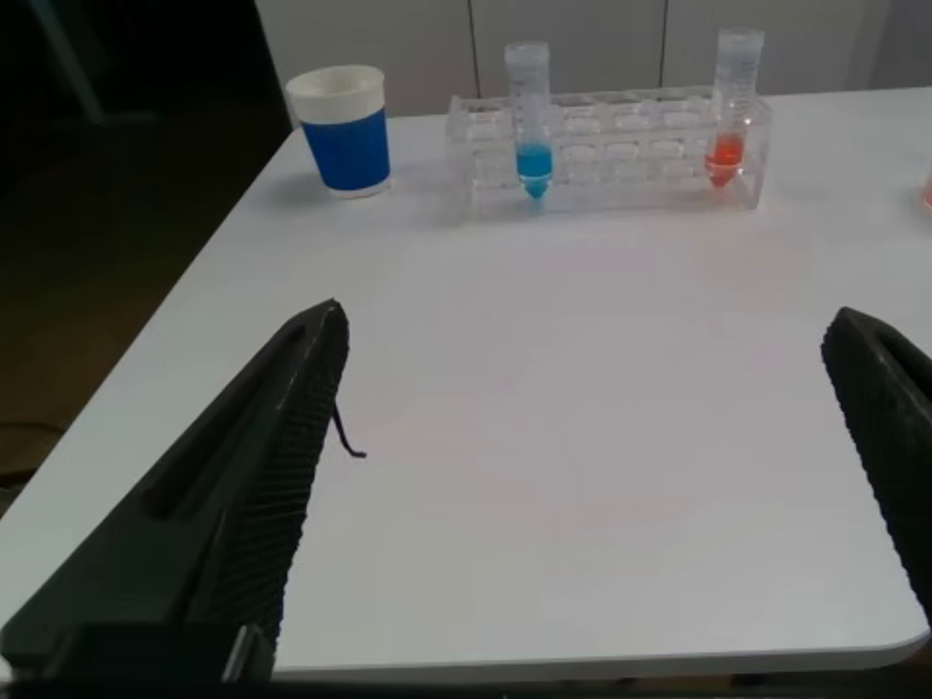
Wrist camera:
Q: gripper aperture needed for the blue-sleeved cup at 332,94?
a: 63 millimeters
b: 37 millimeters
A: a
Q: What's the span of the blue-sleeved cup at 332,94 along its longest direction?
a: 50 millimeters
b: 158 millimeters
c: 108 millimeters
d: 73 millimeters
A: c
